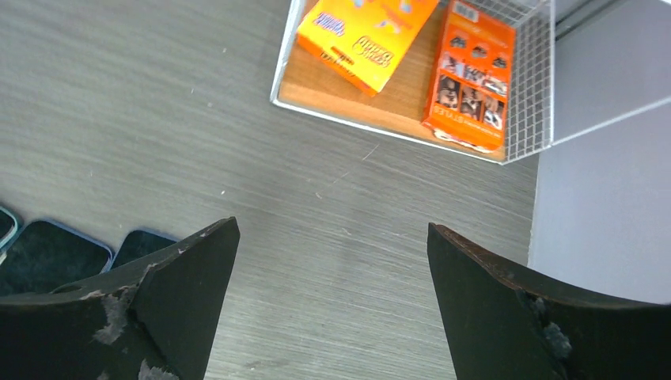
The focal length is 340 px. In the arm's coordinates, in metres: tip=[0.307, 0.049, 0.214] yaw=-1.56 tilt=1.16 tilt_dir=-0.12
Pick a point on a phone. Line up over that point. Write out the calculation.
Phone: pixel (54, 257)
Where the gripper would land: (276, 258)
Offset right in the picture: about -0.181 m
Offset up in the picture: about -0.005 m
Picture right, in the arm's axes = (cos(yaw), sin(yaw)) = (cos(-1.56), sin(-1.56)) = (0.011, -1.000)
Picture up, in the arm's axes = (-sin(yaw), cos(yaw)) = (1.000, 0.011)
Move = offset right * picture right + offset up * picture up = -0.181 * (0.011, -1.000) + (-0.005) * (1.000, 0.011) = (-0.007, 0.181) m
New position = tip + move = (0.307, 0.049) + (-0.007, 0.181) = (0.300, 0.230) m
Length of the move = sqrt((-0.007)^2 + 0.181^2) = 0.181 m
Already lined up (within 0.02 m)? 0.181 >= 0.02, so no
